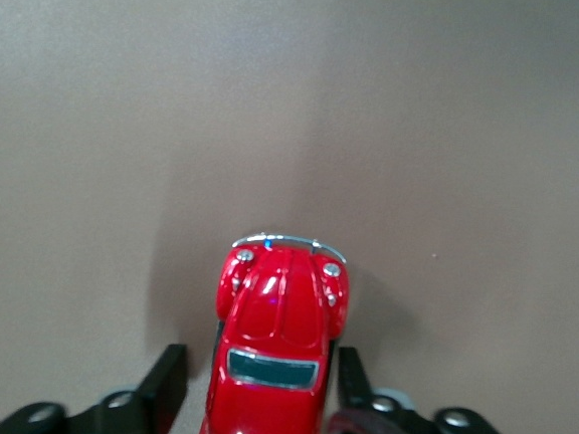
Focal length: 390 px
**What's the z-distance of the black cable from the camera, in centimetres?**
Not visible.

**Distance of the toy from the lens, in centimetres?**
12.1

